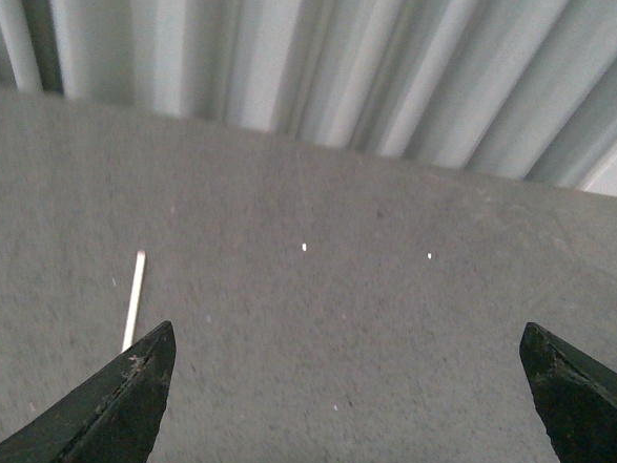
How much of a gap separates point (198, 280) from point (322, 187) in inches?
9.36

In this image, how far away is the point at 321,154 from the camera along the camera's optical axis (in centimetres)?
63.9

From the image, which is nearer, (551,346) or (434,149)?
(551,346)

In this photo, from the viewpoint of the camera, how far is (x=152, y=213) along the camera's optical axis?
1.483 feet

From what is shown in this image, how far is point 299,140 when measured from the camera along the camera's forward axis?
654 millimetres

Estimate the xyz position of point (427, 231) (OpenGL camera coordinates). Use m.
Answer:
(0.160, 0.000, -0.565)

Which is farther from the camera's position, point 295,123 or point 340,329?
point 295,123

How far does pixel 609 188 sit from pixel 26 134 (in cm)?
95.6

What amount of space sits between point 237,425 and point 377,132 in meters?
0.52

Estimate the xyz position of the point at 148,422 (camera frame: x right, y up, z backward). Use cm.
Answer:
(-3.3, -3.9, -8.4)

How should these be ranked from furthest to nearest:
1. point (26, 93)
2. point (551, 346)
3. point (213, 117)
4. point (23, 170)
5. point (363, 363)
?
1. point (213, 117)
2. point (26, 93)
3. point (23, 170)
4. point (363, 363)
5. point (551, 346)

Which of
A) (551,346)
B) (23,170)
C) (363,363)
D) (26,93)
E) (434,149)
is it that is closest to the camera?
(551,346)

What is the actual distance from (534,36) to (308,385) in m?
0.54

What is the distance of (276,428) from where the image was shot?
0.32 meters

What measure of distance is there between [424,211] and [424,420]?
31.3 centimetres

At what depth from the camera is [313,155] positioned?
0.63m

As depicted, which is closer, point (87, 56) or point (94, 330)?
point (94, 330)

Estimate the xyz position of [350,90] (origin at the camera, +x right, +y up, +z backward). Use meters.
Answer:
(0.062, 0.208, -0.621)

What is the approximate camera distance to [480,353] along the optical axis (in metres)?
0.43

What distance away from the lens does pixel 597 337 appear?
0.50 m

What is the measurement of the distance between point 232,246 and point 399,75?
0.38 metres

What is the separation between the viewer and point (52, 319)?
336mm

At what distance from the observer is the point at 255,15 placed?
55.0 cm
